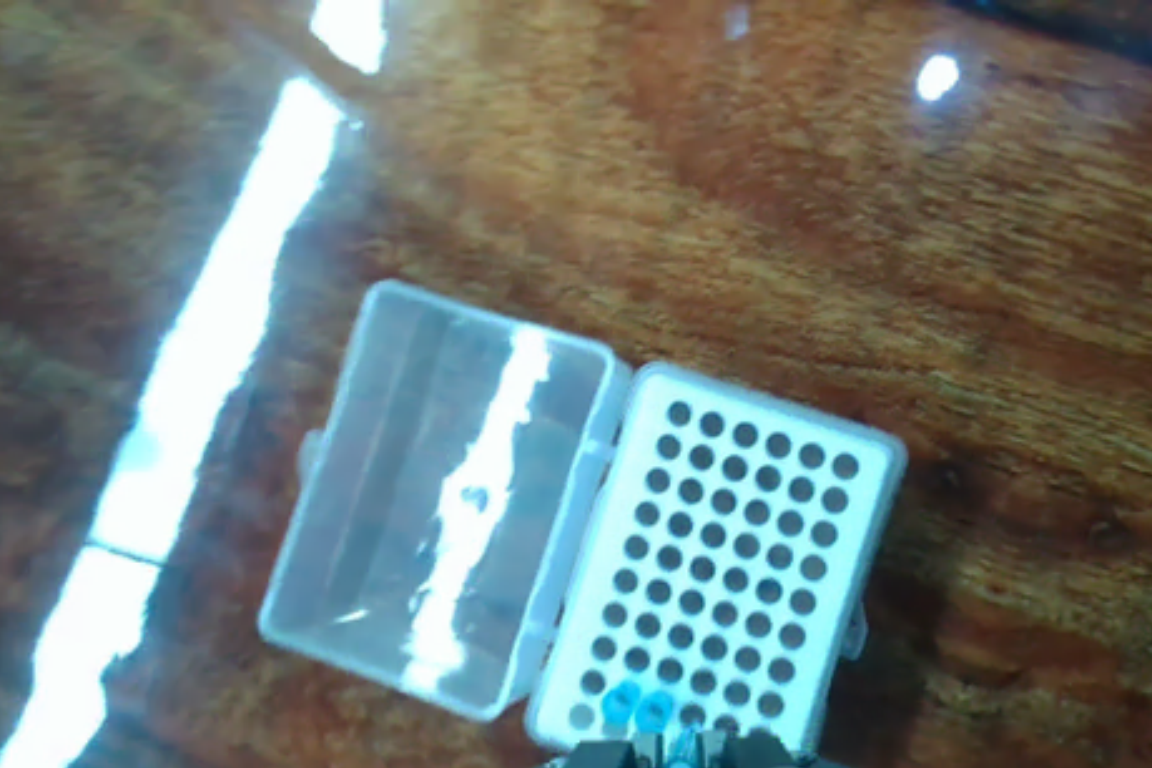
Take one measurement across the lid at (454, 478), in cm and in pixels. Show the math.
Real span ≈ 13.3 cm
Opposite edges: (386, 684), (507, 319)
Apparent span = √((507 − 386)² + (684 − 319)²) = 385 px
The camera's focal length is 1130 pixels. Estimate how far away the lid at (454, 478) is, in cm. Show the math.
Depth = focal length × real span / apparent span = 1130 × 13.3 / 385 = 39.0 cm
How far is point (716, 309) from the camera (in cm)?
39.8
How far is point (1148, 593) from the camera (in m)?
0.387
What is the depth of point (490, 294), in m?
0.402
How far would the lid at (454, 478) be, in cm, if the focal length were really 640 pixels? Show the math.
Depth = focal length × real span / apparent span = 640 × 13.3 / 385 = 22.1 cm
